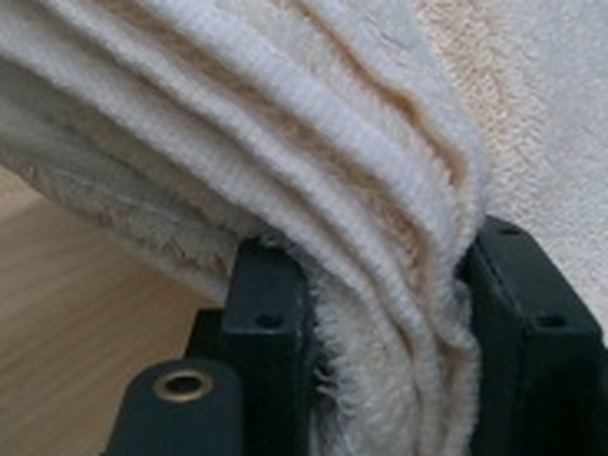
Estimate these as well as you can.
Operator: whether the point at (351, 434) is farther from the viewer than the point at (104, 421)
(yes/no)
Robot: no
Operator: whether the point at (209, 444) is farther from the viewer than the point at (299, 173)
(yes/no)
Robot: no
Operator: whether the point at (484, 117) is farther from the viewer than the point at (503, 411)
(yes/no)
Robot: yes
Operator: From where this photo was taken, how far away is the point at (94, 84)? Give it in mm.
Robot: around 81 mm
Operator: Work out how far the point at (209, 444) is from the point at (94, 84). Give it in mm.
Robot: around 42 mm
